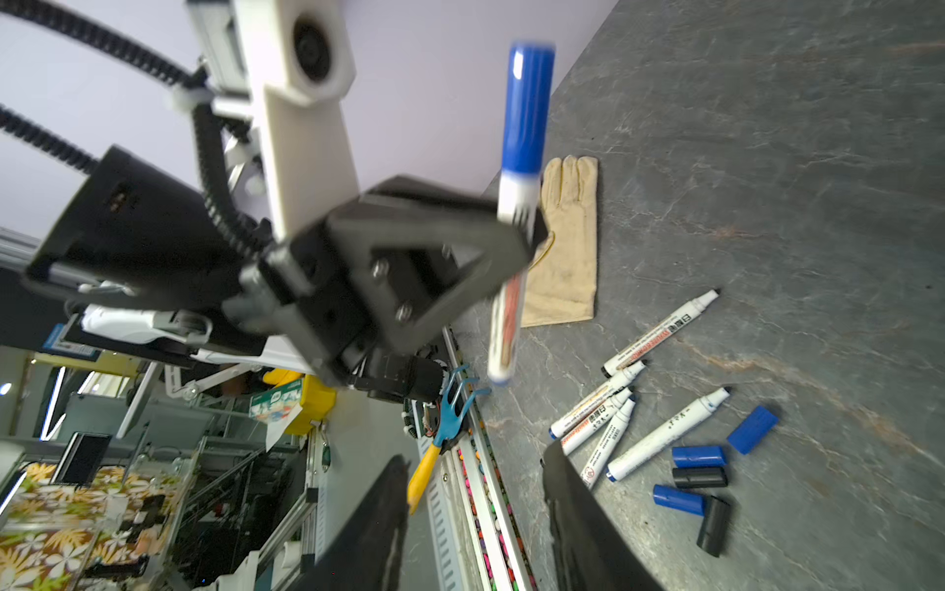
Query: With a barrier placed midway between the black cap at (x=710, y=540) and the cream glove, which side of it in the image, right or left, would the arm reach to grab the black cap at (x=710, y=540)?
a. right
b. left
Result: a
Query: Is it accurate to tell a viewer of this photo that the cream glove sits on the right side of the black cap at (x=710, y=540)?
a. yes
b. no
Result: b
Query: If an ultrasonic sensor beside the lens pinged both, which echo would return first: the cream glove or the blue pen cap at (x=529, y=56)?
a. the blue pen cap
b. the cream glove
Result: a
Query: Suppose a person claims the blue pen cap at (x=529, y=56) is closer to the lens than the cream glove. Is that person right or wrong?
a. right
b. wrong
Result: a
